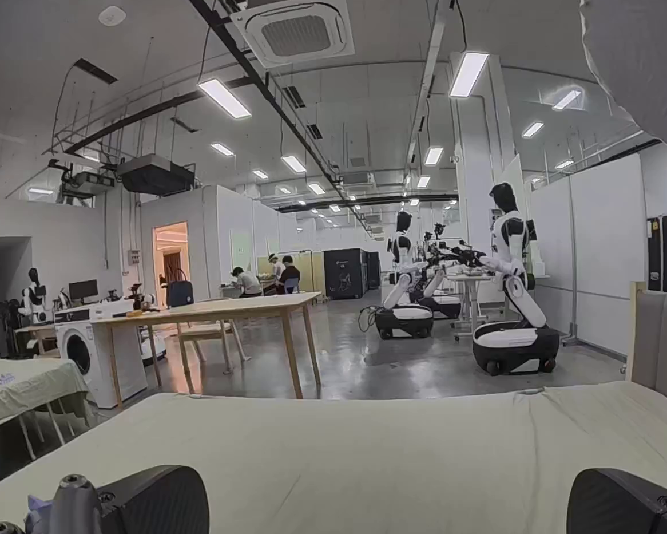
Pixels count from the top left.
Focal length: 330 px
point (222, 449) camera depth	2.6ft
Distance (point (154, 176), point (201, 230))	5.4ft
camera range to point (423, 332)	12.3ft
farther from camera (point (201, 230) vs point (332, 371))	point (201, 230)
